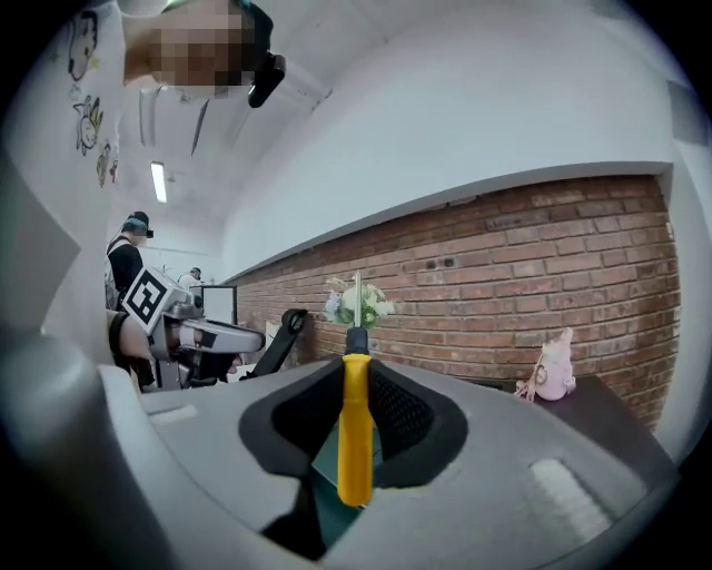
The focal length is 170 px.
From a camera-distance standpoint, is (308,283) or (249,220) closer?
(308,283)

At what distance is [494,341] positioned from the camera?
18.52 inches

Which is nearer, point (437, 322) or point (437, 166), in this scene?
point (437, 166)

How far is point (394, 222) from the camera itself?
29.45 inches

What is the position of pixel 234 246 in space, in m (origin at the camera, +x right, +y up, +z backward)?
(-1.962, 0.550, -2.330)

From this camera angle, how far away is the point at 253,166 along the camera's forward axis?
2165mm

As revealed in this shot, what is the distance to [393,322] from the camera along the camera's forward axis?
732 millimetres

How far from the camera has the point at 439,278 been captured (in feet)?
2.013

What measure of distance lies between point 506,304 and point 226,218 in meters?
4.889

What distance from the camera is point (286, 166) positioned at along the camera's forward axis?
4.232 feet

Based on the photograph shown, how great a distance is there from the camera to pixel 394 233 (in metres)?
0.748

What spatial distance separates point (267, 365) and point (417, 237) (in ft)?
3.483

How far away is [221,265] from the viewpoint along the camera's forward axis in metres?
3.071

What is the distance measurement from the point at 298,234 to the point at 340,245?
30.4 centimetres

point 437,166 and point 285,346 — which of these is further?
point 285,346

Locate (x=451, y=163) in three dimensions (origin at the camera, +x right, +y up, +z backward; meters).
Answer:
(0.327, 0.405, -0.462)

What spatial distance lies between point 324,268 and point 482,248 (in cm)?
85.0
